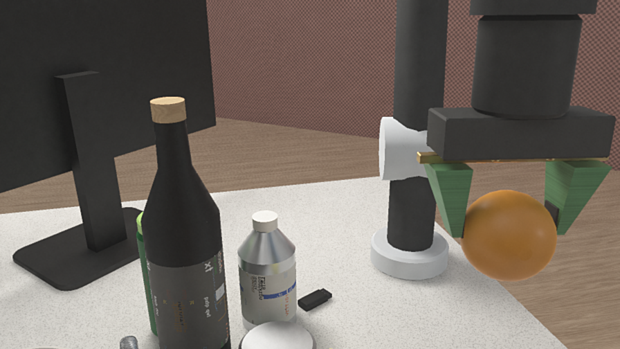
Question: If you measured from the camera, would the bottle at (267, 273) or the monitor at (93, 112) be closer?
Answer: the bottle

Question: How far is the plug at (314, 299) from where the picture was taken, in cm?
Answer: ~65.0cm

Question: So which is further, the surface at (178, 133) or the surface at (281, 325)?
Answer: the surface at (281, 325)

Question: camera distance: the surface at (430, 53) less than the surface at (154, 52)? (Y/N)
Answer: Y

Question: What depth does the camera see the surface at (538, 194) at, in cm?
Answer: ~252.5cm

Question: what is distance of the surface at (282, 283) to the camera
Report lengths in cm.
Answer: ~58.0cm

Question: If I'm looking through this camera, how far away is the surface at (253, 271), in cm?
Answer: ~56.9cm

